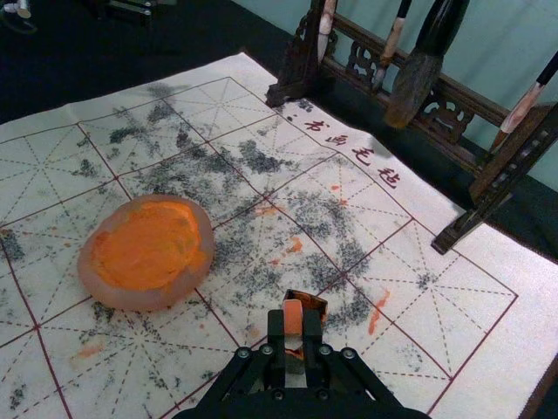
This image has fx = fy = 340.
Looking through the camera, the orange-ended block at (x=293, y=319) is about 153 millimetres away.
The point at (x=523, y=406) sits 219 millimetres from the camera.
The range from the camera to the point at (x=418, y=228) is 311 millimetres.
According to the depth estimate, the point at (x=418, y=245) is 299 millimetres from the camera.
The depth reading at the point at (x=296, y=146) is 372 millimetres.
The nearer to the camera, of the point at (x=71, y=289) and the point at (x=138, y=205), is the point at (x=71, y=289).
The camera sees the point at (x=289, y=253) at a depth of 277 millimetres.
